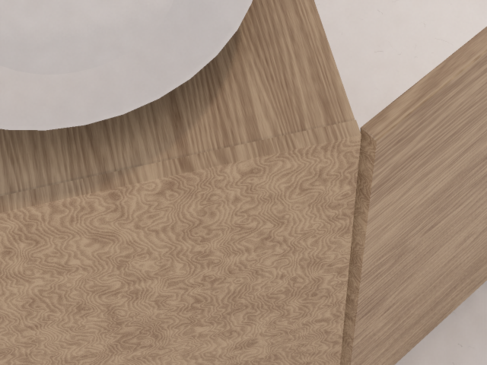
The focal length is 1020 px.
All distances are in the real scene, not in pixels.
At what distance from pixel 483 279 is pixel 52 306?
0.556m

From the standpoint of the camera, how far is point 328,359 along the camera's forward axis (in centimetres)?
94.1

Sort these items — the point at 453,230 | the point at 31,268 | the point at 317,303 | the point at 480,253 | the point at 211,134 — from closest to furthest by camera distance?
the point at 211,134 < the point at 31,268 < the point at 317,303 < the point at 453,230 < the point at 480,253

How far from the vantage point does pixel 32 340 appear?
0.766 metres

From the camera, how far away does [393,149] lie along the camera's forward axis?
25.67 inches

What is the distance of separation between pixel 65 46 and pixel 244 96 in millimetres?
124

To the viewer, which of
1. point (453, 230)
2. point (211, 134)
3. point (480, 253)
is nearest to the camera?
point (211, 134)

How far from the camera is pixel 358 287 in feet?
2.642

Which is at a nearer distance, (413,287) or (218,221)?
(218,221)

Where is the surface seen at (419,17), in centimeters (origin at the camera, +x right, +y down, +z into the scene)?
(22.9, -21.6, 132.8)

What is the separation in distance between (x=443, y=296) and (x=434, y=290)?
5.2 centimetres

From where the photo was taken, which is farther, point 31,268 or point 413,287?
point 413,287

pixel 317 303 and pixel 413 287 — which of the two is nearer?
pixel 317 303

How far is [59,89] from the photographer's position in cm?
64.2

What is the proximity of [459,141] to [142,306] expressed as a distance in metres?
0.262

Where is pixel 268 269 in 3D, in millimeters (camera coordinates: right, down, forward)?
(19, 64, 754)

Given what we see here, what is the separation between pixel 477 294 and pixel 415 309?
170 mm

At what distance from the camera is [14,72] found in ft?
2.152

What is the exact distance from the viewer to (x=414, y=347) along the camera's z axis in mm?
1097

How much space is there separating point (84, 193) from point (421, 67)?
0.763 metres

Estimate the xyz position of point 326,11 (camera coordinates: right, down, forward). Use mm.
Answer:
(109, -226, 1341)

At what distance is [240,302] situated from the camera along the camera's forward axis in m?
0.791

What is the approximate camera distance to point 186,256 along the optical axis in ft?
2.321
